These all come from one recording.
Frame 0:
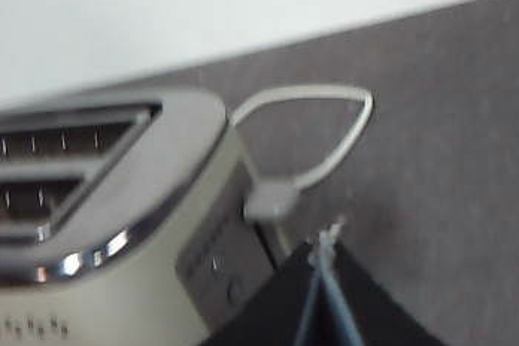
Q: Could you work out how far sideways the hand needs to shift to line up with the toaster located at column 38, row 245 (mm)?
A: 131 left
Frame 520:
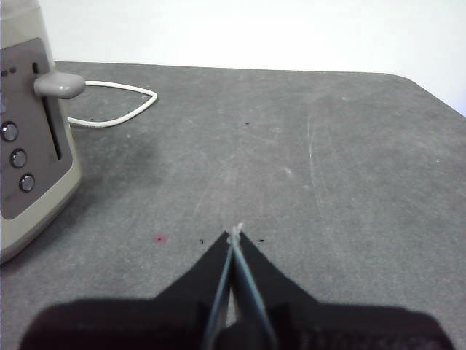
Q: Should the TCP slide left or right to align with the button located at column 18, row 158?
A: left
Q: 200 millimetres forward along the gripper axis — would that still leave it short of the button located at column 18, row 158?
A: no
